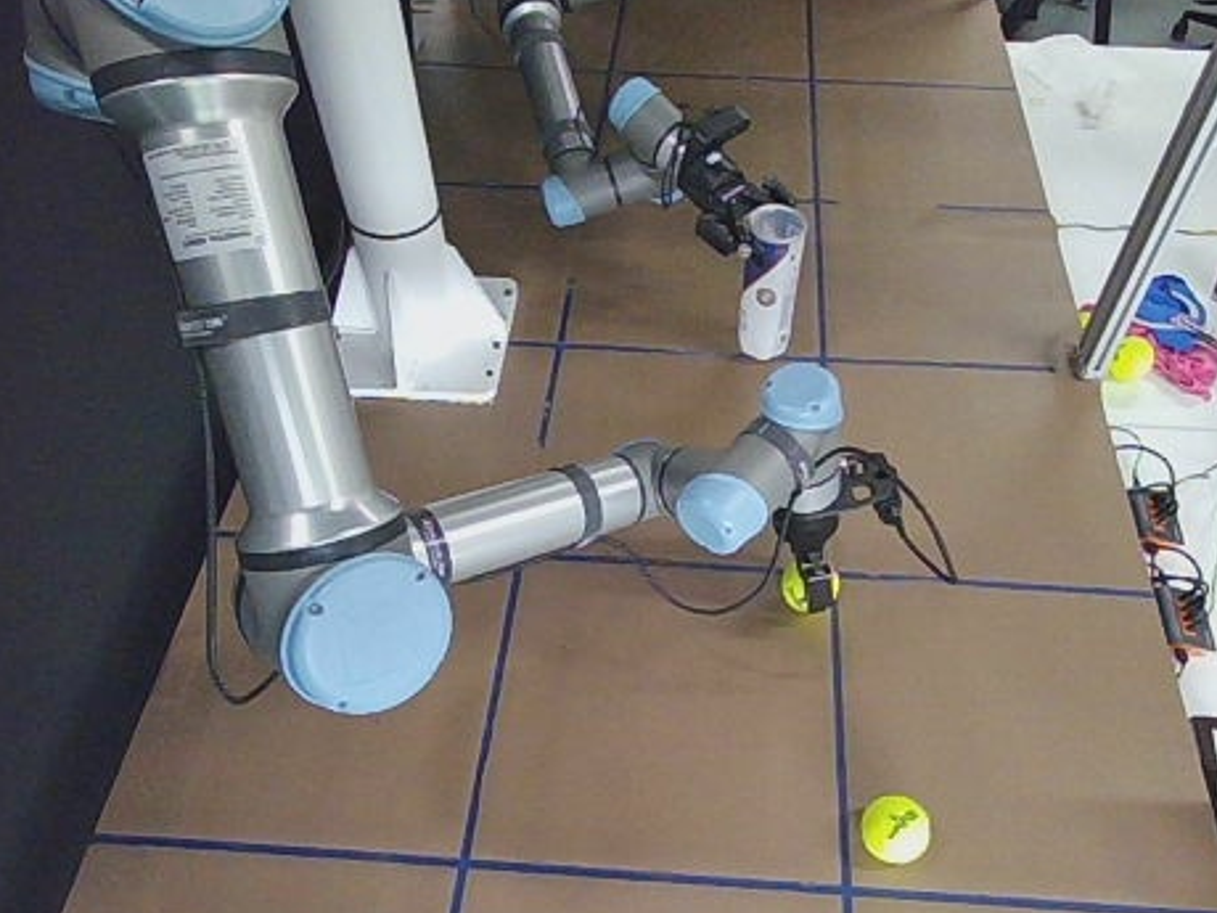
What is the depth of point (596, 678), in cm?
114.7
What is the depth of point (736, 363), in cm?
145.5
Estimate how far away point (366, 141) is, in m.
1.164
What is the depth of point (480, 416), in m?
1.392
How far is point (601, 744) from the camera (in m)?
1.101
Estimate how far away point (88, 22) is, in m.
0.546
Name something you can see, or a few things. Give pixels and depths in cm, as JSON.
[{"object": "pink and blue cloth pile", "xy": [1173, 313], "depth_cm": 164.2}]
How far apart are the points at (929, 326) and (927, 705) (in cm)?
66.7
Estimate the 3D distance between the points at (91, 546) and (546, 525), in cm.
60.3
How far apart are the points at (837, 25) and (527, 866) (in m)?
1.882
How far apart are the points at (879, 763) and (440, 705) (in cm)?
50.2
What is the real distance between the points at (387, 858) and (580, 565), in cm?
42.5
